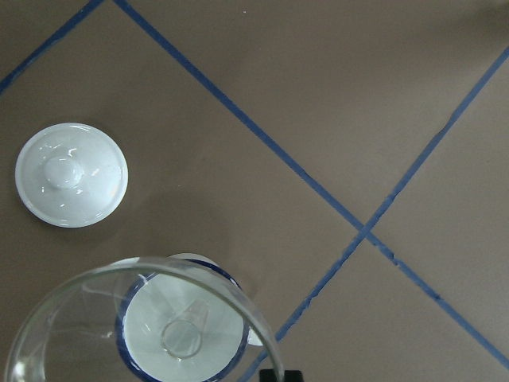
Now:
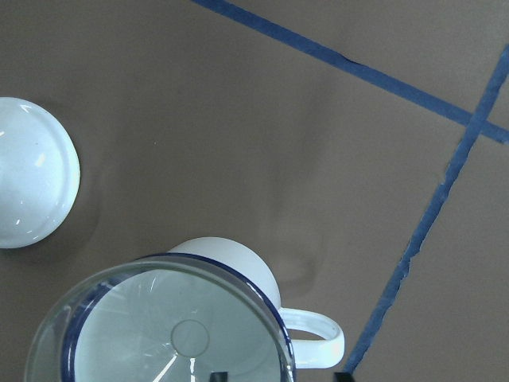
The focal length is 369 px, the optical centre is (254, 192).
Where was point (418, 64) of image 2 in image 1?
[343, 190]
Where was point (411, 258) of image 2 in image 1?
[312, 298]
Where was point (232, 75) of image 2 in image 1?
[241, 161]
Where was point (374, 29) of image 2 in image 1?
[326, 163]
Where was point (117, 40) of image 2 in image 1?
[177, 117]
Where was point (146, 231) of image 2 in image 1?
[157, 240]
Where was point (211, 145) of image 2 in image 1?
[216, 198]
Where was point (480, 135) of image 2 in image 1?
[365, 238]
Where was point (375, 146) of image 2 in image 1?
[309, 227]
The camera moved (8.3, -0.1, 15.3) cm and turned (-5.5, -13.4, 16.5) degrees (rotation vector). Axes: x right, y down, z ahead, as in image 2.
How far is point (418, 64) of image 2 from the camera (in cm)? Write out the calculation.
In image 1: (343, 190)
Lens distortion: small
With the camera's turn undone = (343, 190) rotated by (5.5, 13.4, -16.5) degrees = (432, 112)
Parallax in y = 112 - 64 = 48 px
Pixels from centre = 112 - 192 = -80 px
Depth = (focal length × move down - pixels from centre × move ahead) / parallax = (369 × (-0.1) - (-80) × 15.3) / 48 = (-36.9 - (-1224)) / 48 = 1187.1 / 48 = 24.7 cm
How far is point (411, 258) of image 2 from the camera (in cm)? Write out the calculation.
In image 1: (312, 298)
Lens distortion: small
With the camera's turn undone = (312, 298) rotated by (5.5, 13.4, -16.5) degrees = (427, 233)
Parallax in y = 233 - 258 = -25 px
Pixels from centre = 233 - 192 = 41 px
Depth = (focal length × move down - pixels from centre × move ahead) / parallax = (369 × (-0.1) - 41 × 15.3) / (-25) = (-36.9 - 627.3) / (-25) = -664.2 / (-25) = 26.6 cm
